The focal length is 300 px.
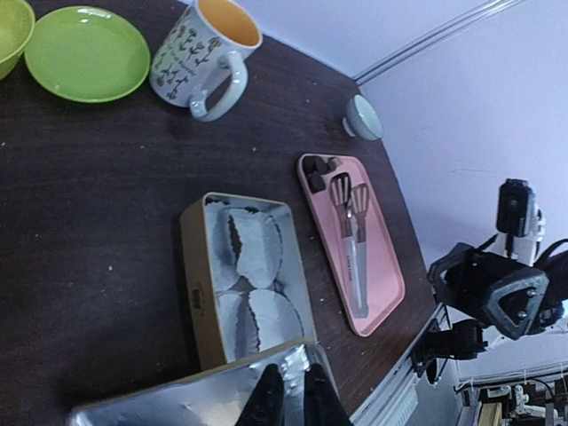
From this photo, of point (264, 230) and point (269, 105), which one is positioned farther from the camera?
point (269, 105)

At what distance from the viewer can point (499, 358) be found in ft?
2.182

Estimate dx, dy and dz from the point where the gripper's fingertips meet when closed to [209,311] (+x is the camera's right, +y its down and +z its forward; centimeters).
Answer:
(-7.3, 2.5, 15.1)

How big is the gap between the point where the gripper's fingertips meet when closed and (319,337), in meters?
0.310

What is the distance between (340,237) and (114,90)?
0.388m

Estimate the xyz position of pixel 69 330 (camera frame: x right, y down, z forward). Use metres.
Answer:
(-0.176, 0.086, 0.181)

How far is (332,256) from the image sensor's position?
45.0 centimetres

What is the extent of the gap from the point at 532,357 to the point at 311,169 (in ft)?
2.674

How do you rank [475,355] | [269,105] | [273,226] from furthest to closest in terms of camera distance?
[475,355]
[269,105]
[273,226]

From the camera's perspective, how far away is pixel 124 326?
21.6cm

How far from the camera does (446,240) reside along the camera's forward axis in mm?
775

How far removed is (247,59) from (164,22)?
160 mm

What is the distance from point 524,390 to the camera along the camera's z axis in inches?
34.23

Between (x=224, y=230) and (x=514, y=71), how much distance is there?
0.836 meters

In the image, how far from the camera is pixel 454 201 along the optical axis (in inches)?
29.49

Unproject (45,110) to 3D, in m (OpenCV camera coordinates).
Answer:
(-0.236, -0.107, 0.206)

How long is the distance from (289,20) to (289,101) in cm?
22.5

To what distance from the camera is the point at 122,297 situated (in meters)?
0.223

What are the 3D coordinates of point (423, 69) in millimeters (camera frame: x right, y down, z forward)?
(390, -450, 749)

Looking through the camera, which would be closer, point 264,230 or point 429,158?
point 264,230

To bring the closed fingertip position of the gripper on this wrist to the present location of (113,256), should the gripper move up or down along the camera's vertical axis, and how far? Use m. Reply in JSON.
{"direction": "up", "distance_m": 0.023}

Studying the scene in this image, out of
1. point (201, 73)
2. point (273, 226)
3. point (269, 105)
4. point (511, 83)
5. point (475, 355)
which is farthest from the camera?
point (511, 83)

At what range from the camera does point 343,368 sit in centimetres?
39.6

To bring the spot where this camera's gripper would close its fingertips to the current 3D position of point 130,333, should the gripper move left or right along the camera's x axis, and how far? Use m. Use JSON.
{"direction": "left", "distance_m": 0.139}

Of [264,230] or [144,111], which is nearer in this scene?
[144,111]

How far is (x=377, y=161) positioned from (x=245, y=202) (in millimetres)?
505

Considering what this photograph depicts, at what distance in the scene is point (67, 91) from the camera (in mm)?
217
